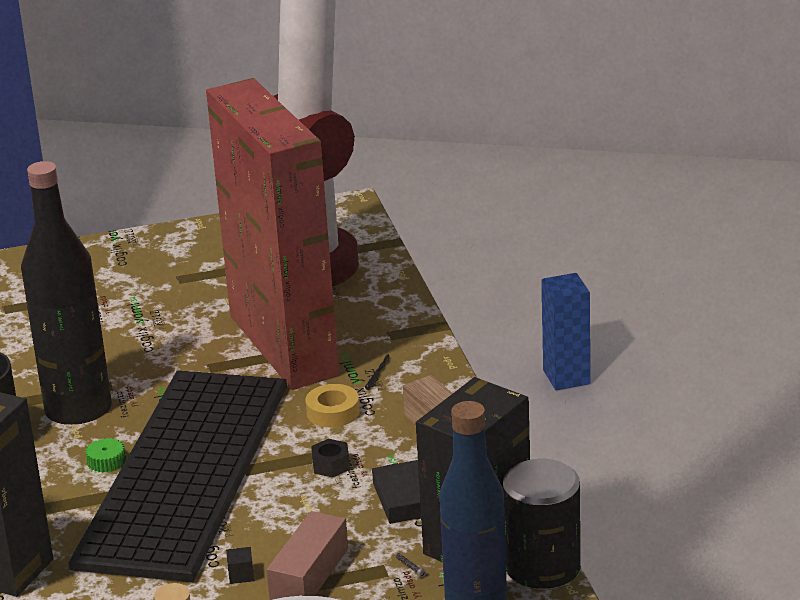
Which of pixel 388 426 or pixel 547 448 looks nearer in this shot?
pixel 388 426

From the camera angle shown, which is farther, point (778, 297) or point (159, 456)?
point (778, 297)

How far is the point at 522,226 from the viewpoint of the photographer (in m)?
4.50

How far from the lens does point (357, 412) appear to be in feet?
7.76

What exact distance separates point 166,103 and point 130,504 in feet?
9.34

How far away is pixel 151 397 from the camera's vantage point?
2.42 m

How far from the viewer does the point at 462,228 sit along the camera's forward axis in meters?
4.51

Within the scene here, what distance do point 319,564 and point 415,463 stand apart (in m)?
0.20

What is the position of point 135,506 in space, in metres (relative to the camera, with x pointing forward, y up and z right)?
(2.216, -0.213, -0.273)

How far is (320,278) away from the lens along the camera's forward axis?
7.775 feet

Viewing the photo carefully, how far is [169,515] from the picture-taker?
7.224 ft

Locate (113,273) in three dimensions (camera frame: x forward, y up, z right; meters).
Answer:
(2.674, 0.033, -0.357)

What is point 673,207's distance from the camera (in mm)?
4539

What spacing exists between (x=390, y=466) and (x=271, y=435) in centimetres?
16.6

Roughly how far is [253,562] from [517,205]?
250.6 centimetres

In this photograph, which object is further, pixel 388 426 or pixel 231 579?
pixel 388 426

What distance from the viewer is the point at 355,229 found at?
2.74m
